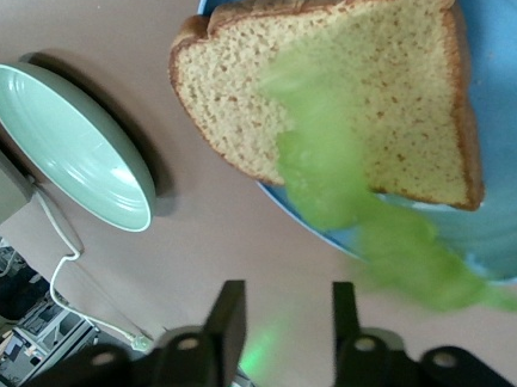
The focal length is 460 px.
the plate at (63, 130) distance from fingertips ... 384 mm
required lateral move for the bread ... right
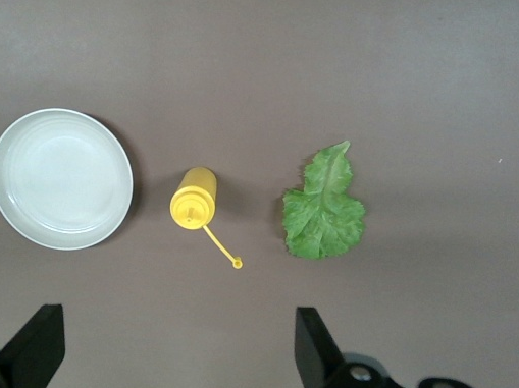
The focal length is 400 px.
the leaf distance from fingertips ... 409 mm
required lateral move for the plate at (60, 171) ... left
